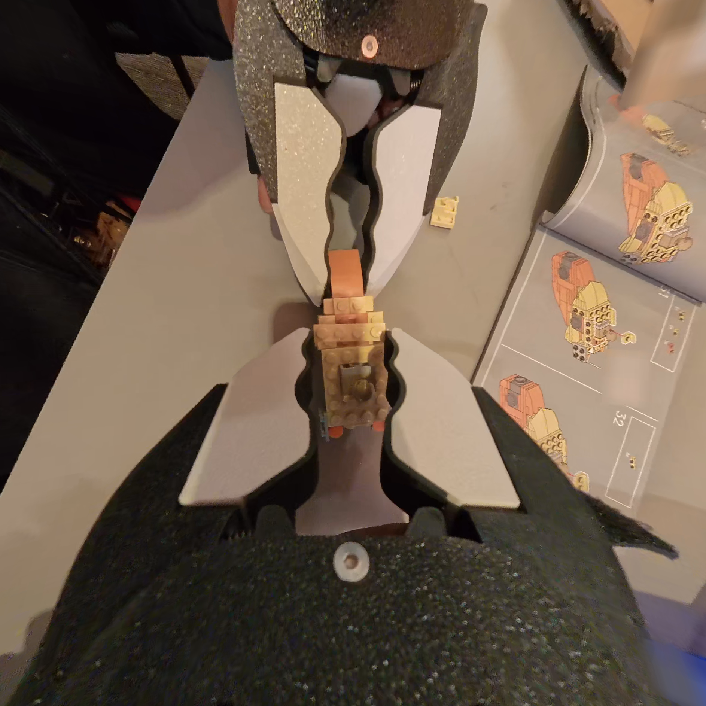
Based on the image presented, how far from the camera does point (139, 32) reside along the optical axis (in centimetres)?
21.3

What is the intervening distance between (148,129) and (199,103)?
0.133 ft

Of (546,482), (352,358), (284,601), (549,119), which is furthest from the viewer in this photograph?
(549,119)

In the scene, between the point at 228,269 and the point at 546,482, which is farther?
the point at 228,269

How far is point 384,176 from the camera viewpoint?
0.438ft

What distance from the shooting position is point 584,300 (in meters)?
0.206

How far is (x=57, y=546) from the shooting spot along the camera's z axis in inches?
6.55

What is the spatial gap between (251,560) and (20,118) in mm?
244

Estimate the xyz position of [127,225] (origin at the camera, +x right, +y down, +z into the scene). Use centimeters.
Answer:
(-15.6, -8.8, 20.7)

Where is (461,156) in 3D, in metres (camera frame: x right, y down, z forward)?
(0.077, -0.141, 0.218)

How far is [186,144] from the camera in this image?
20.4 centimetres

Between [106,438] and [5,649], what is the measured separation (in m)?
0.116

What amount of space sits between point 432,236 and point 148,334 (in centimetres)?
19.6

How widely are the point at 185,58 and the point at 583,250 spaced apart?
5.000 ft

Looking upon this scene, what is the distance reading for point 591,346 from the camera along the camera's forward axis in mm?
203

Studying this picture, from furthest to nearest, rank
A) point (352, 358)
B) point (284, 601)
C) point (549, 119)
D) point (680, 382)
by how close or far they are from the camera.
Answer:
1. point (549, 119)
2. point (680, 382)
3. point (352, 358)
4. point (284, 601)

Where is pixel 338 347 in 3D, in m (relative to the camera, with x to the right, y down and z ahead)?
(-0.007, -0.003, 0.148)

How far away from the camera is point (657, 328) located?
0.207 metres

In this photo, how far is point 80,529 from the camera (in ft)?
0.553

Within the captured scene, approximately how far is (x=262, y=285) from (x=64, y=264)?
114 mm

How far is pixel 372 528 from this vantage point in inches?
7.11

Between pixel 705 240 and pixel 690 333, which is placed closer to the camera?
pixel 705 240

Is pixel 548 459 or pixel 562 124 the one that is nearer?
pixel 548 459
